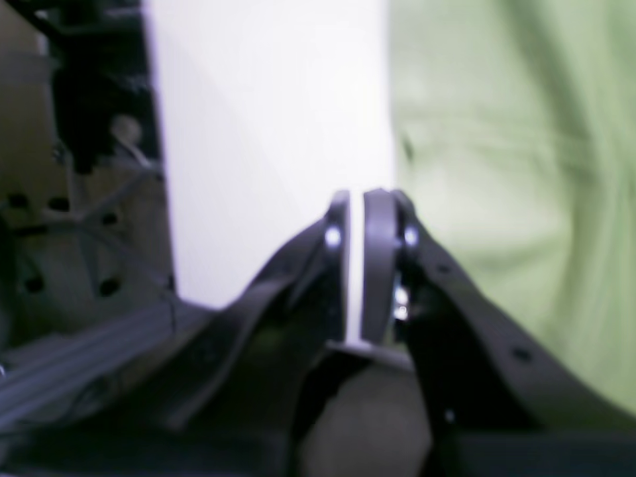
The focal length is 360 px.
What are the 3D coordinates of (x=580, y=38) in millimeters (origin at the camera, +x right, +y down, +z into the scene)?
(114, -88, 143)

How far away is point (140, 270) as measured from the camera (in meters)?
1.368

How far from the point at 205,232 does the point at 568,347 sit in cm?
25.0

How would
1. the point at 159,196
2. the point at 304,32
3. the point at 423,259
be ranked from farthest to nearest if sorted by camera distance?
the point at 159,196 → the point at 304,32 → the point at 423,259

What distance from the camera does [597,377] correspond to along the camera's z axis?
0.165 metres

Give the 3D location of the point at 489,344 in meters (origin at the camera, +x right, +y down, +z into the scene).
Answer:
(0.031, 0.019, 0.061)

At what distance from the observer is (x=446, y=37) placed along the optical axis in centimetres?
17.0

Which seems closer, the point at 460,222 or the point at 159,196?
the point at 460,222

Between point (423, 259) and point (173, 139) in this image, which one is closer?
point (423, 259)

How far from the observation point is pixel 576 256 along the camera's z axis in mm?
161

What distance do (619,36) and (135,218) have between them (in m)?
1.491

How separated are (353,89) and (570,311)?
164 mm

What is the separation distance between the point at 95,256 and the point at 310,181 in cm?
152.6

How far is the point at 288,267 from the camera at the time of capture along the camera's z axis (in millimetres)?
88

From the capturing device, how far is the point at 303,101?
8.62 inches

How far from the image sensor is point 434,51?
0.174 m

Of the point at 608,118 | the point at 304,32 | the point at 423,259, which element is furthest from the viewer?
the point at 304,32

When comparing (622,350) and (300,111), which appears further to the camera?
(300,111)

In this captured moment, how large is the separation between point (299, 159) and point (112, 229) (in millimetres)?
1419

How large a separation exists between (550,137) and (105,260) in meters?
1.651

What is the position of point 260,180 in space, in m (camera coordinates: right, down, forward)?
(-0.037, -0.039, 0.248)

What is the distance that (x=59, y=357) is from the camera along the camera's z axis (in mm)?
532

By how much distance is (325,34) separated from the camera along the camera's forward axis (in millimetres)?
202
